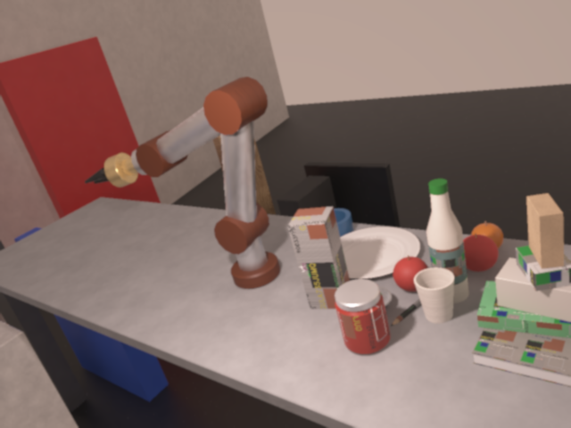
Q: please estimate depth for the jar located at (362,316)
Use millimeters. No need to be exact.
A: It's about 813 mm away.
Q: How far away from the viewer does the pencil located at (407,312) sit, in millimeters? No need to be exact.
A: 912 mm from the camera.
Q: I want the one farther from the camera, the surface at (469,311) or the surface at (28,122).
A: Farther: the surface at (28,122)
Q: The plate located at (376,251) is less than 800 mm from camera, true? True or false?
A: false
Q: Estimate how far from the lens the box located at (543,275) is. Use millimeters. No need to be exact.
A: 723 mm from the camera.
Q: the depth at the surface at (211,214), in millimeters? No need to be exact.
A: Around 1591 mm.
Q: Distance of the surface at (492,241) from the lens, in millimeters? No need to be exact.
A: It's about 965 mm away.
